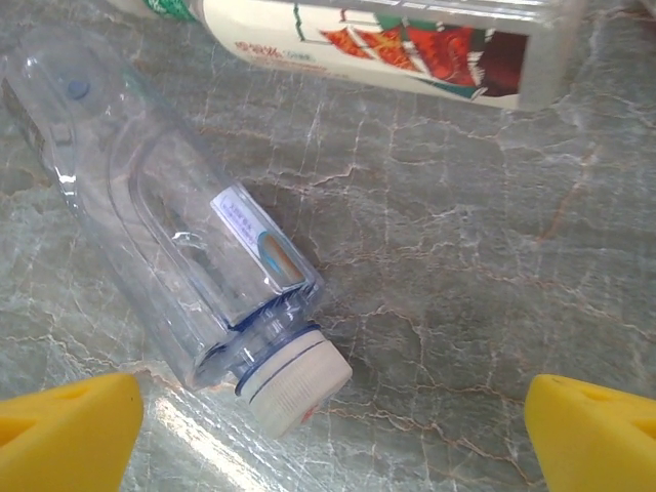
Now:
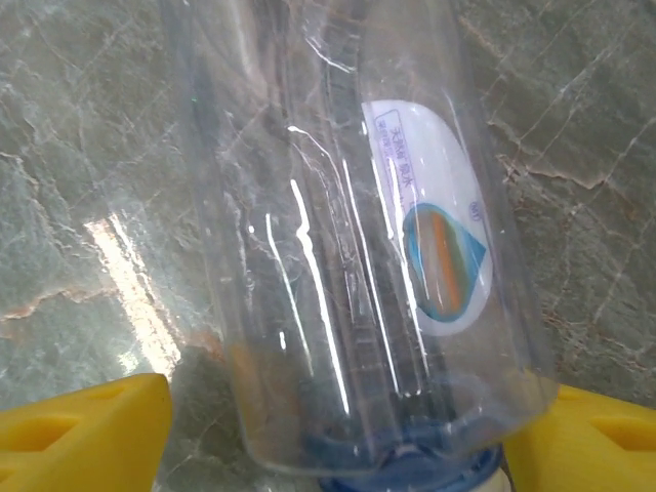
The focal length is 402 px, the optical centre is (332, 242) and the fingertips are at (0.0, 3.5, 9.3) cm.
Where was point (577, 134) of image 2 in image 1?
[327, 152]
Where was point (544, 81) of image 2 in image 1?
[298, 136]
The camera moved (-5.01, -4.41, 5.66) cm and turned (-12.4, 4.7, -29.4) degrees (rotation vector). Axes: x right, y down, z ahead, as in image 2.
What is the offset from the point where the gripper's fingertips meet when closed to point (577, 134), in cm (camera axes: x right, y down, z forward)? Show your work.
Same point in image 1: (327, 152)
Lens distortion: small
Without the rotation = (327, 152) rotated by (12.4, -4.7, 29.4) degrees = (365, 60)
Disparity in x = 365 − 577 = -212 px
Pixels from centre = 365 − 332 = 33 px
Depth = (focal length × move right − pixels from centre × move ahead) ÷ disparity = (402 × (-5.01) − 33 × 5.66) ÷ (-212) = (-2014.02 − 186.78) ÷ (-212) = -2200.8 ÷ (-212) = 10.4 cm
Right of the camera = (x − centre x) × depth ÷ focal length = (577 − 332) × 10.4 ÷ 402 = 6.3 cm
Down from the camera = (y − centre y) × depth ÷ focal length = (134 − 242) × 10.4 ÷ 402 = -2.8 cm
Offset = (right, down, depth) − fingertips = (6.3, -2.8, 10.4) − (0.0, 3.5, 9.3) = (6.3, -6.3, 1.1) cm
Would closing now pinch that exact spot? no
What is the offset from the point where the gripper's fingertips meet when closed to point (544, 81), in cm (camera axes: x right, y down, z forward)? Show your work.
Same point in image 1: (298, 136)
Lens distortion: small
Without the rotation = (298, 136) rotated by (12.4, -4.7, 29.4) degrees = (347, 27)
Disparity in x = 347 − 544 = -197 px
Pixels from centre = 347 − 332 = 15 px
Depth = (focal length × move right − pixels from centre × move ahead) ÷ disparity = (402 × (-5.01) − 15 × 5.66) ÷ (-197) = (-2014.02 − 84.9) ÷ (-197) = -2098.92 ÷ (-197) = 10.7 cm
Right of the camera = (x − centre x) × depth ÷ focal length = (544 − 332) × 10.7 ÷ 402 = 5.6 cm
Down from the camera = (y − centre y) × depth ÷ focal length = (81 − 242) × 10.7 ÷ 402 = -4.3 cm
Offset = (right, down, depth) − fingertips = (5.6, -4.3, 10.7) − (0.0, 3.5, 9.3) = (5.6, -7.8, 1.4) cm
Would closing now pinch that exact spot? no
